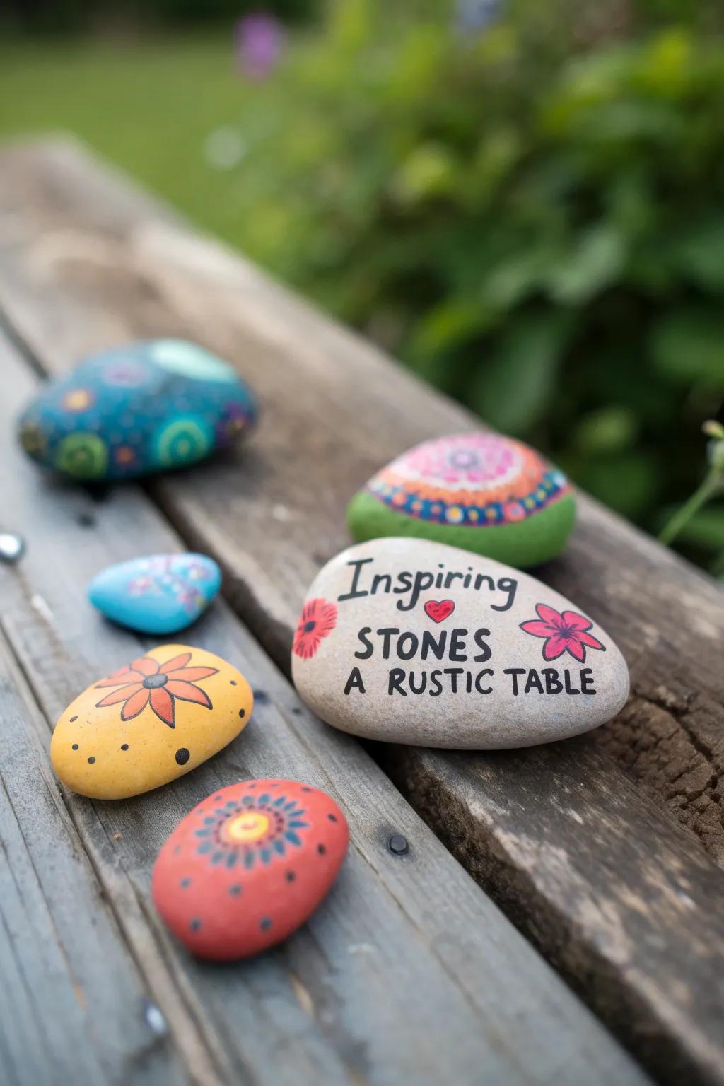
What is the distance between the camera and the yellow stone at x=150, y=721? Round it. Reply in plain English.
39 cm.
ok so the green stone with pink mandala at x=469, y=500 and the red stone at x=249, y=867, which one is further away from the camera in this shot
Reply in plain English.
The green stone with pink mandala, I'd say.
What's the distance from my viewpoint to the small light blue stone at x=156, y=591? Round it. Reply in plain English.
Maybe 45 cm.
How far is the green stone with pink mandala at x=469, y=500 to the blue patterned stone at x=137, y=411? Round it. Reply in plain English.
13 cm
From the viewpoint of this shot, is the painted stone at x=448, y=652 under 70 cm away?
yep
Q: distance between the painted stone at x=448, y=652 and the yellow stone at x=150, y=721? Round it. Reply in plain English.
I get 8 cm.
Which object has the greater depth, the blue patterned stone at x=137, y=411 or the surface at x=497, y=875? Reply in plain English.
The blue patterned stone at x=137, y=411 sits farther back.
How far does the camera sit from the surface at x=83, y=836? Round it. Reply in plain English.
Maybe 38 cm.
